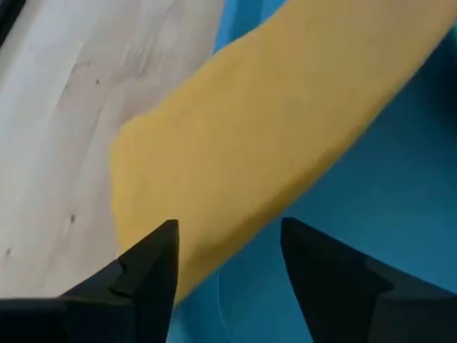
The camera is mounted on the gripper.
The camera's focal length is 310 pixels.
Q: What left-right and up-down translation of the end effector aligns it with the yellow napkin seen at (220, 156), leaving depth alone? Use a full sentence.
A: The gripper is lined up with the yellow napkin once it moves 1 mm to the left and 16 mm up.
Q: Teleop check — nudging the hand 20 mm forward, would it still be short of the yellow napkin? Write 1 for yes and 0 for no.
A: 1
